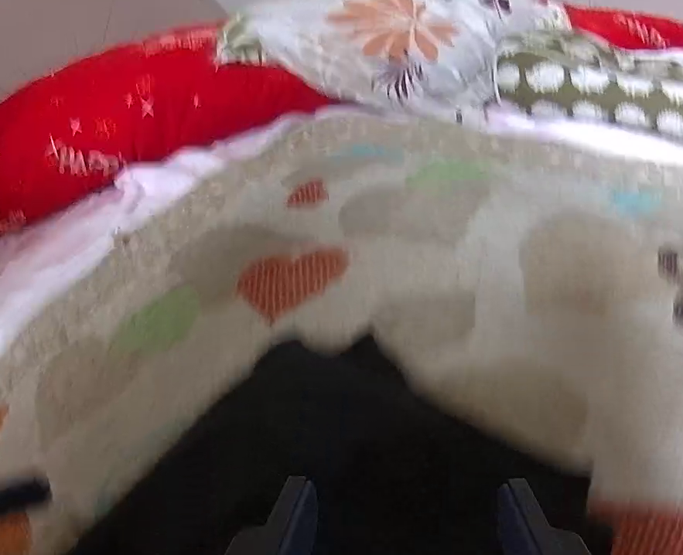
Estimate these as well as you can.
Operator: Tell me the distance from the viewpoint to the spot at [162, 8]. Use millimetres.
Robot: It's 1570 mm away.
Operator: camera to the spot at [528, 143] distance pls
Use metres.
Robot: 0.479 m, roughly.
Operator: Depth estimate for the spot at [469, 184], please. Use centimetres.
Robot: 41.1 cm or so.
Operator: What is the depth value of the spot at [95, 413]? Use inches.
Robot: Approximately 11.7 in.
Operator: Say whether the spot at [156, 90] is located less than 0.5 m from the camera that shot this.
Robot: No
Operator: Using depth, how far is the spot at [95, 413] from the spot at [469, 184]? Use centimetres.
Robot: Roughly 35.6 cm in a straight line.
